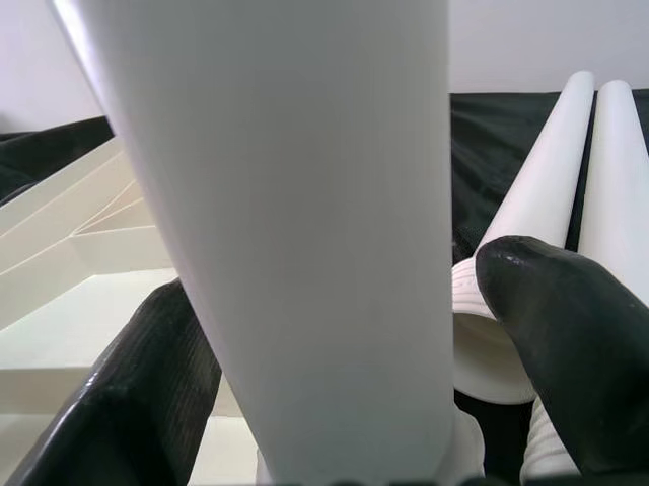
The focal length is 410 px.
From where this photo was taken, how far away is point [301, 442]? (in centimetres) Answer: I'd say 7.0 centimetres.
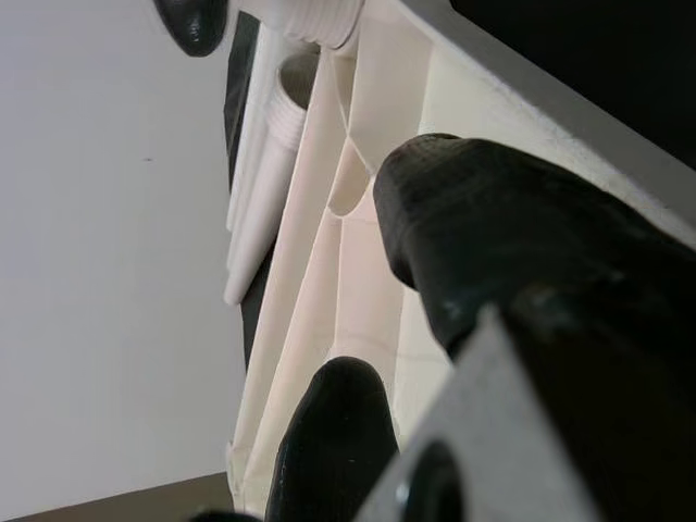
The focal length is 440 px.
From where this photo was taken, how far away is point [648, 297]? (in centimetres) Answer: I'd say 7.6 centimetres.
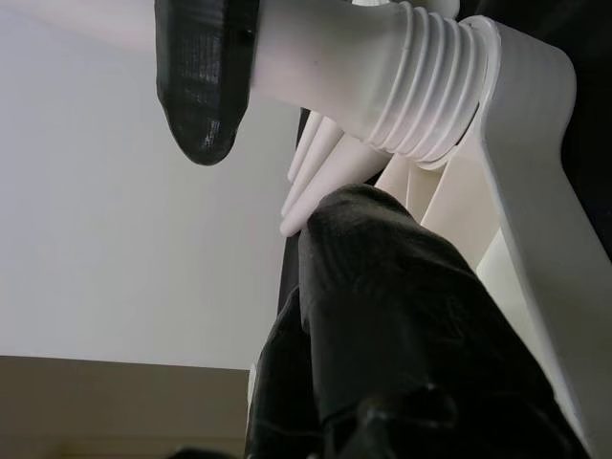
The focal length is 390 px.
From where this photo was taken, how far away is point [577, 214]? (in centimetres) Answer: I'd say 13.1 centimetres.
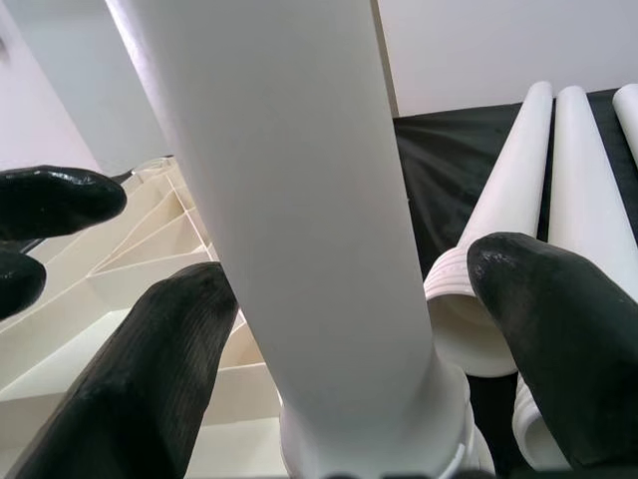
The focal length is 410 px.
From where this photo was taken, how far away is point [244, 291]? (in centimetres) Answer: I'd say 7.1 centimetres.
